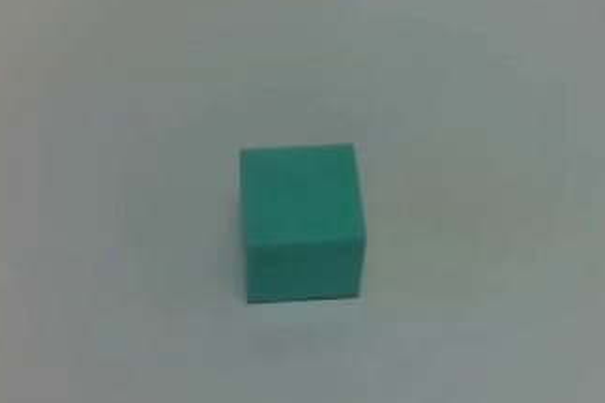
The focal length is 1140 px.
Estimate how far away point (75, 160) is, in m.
0.421
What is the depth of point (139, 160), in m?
0.422
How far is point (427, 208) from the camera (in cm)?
41.8
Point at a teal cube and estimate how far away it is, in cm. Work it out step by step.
Pixel: (302, 203)
Opposite edges: (299, 146), (307, 298)
Size in pixels = sqrt((307 - 299)^2 + (298 - 146)^2) = 152 px
Actual size ≈ 5.2 cm
Distance from the camera = focal length * actual size / size in pixels = 1140 * 5.2 / 152 = 39.0 cm
